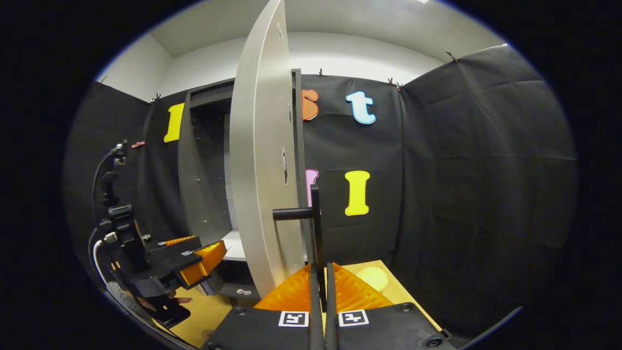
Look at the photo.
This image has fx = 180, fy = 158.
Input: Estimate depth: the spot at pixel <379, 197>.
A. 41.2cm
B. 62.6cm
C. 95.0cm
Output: C
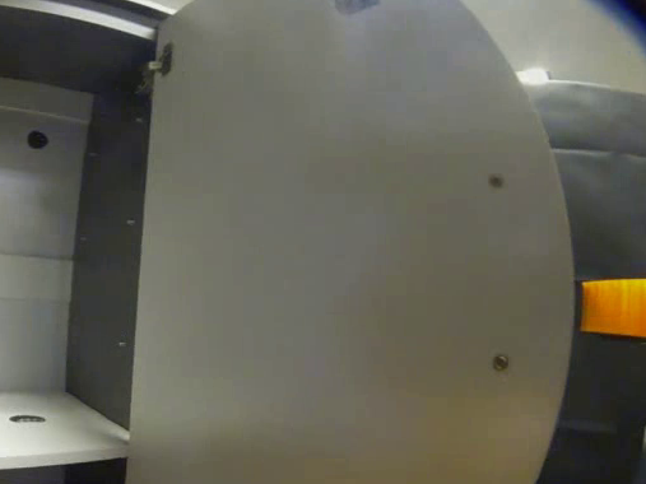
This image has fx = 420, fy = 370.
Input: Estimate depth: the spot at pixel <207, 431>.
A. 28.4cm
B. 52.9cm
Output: A
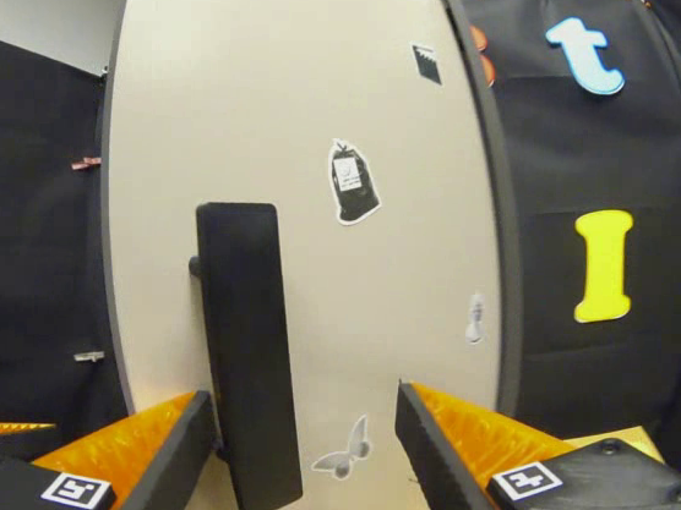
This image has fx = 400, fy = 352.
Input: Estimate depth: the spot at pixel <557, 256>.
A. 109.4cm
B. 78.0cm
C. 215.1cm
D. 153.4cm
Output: B
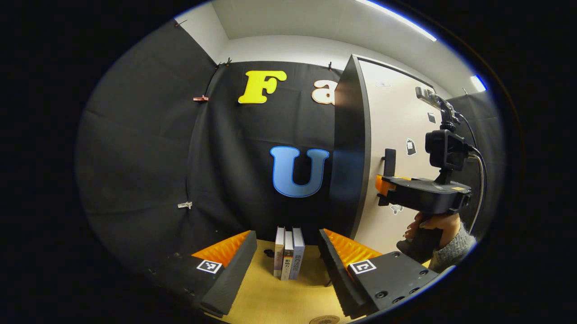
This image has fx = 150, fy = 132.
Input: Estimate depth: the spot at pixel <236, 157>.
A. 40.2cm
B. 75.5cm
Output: B
